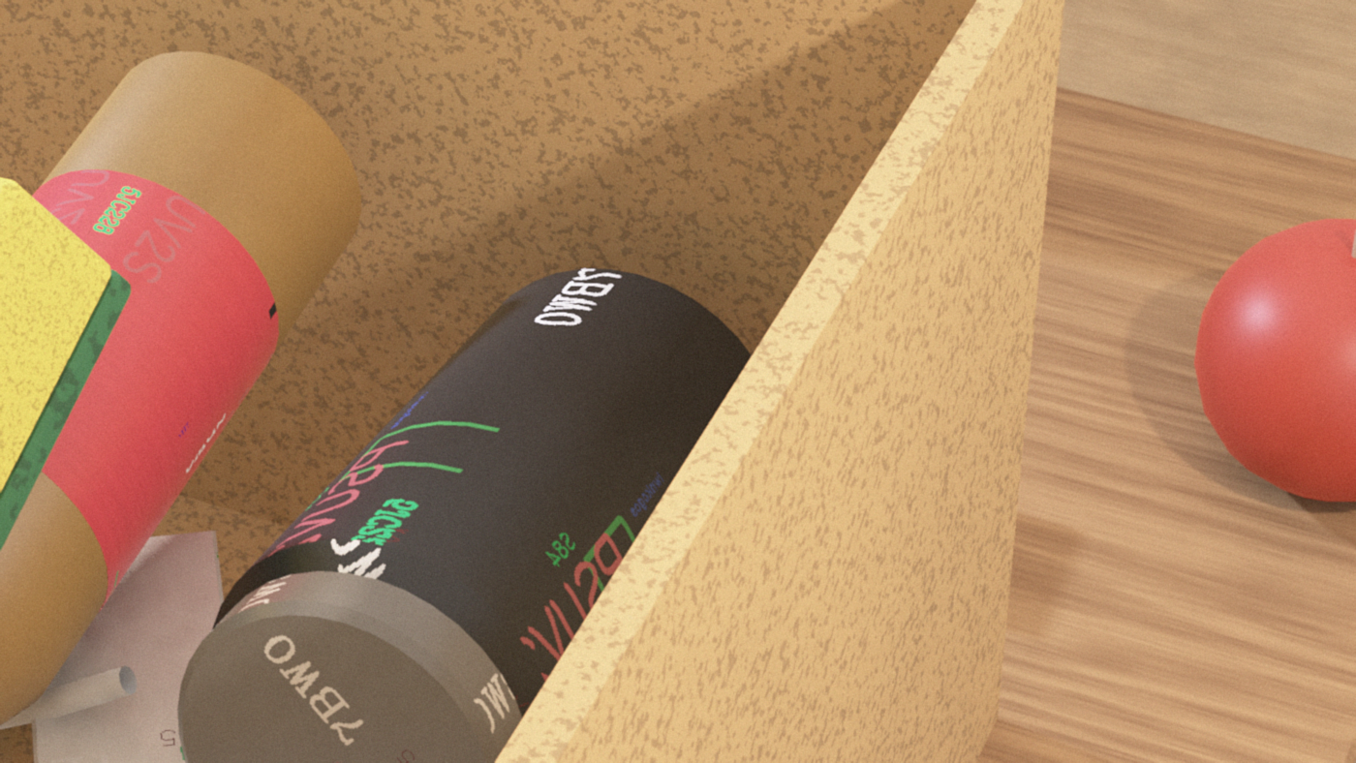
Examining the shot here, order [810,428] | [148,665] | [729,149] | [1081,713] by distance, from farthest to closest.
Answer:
[1081,713]
[729,149]
[148,665]
[810,428]

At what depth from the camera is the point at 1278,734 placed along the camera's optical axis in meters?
0.905

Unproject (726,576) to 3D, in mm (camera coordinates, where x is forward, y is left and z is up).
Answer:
(651, -8, -33)

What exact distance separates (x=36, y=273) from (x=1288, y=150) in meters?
0.481

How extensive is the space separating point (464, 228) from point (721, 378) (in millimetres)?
97

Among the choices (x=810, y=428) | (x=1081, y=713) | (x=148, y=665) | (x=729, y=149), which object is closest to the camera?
(x=810, y=428)

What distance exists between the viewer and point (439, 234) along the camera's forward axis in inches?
34.38

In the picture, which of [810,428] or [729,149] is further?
[729,149]

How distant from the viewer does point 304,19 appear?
0.850 metres

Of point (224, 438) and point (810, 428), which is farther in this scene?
point (224, 438)

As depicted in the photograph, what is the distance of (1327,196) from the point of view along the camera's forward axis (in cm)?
106.7

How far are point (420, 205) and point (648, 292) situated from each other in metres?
0.085

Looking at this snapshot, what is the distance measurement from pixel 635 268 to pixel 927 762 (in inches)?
4.96

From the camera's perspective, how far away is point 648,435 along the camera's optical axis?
0.771 meters

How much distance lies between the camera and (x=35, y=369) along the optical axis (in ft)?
2.312

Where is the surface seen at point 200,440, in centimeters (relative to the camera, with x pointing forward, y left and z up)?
(78.3, 9.6, -1.2)

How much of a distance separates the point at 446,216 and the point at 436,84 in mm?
36

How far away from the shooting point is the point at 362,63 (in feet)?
2.793

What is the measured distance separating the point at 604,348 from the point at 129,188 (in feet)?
0.335

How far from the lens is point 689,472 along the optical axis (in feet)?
2.097

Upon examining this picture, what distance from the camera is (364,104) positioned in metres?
0.858

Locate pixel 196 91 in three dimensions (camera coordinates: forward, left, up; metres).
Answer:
(0.809, 0.101, 0.061)

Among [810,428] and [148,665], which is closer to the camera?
[810,428]
